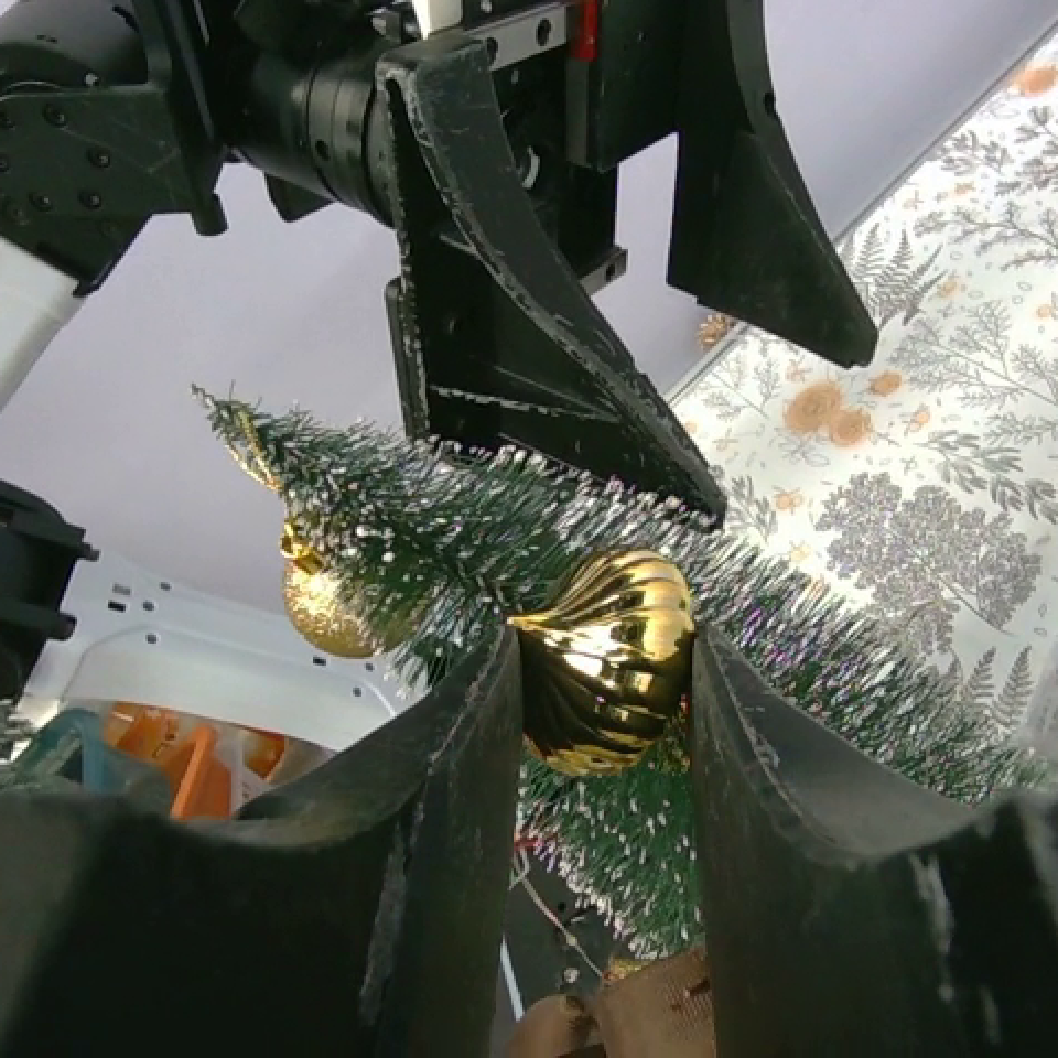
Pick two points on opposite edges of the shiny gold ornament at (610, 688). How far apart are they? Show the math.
Physical size ~ 3.5 cm
Edges: (593, 559), (622, 771)
Size in pixels = sqrt((622 - 593)**2 + (771 - 559)**2) = 214 px
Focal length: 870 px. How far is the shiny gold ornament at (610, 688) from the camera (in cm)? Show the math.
Distance from the camera = focal length * physical size / size in pixels = 870 * 3.5 / 214 = 14.2 cm
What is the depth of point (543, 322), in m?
0.190
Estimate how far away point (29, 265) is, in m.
0.268
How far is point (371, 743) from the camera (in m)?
0.092
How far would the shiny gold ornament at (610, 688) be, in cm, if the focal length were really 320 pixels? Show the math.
Distance from the camera = focal length * physical size / size in pixels = 320 * 3.5 / 214 = 5.2 cm
